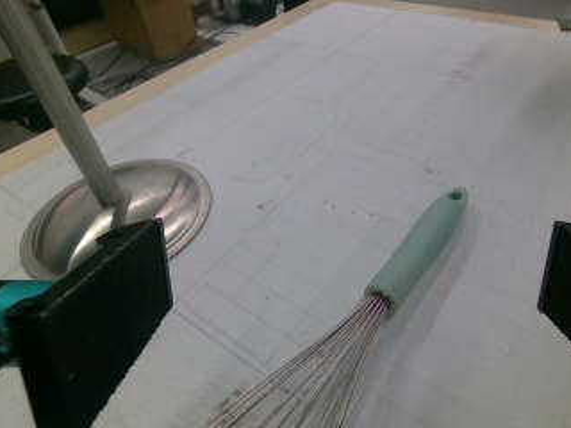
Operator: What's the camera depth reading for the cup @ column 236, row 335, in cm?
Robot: no cup visible
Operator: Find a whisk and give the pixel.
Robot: column 357, row 330
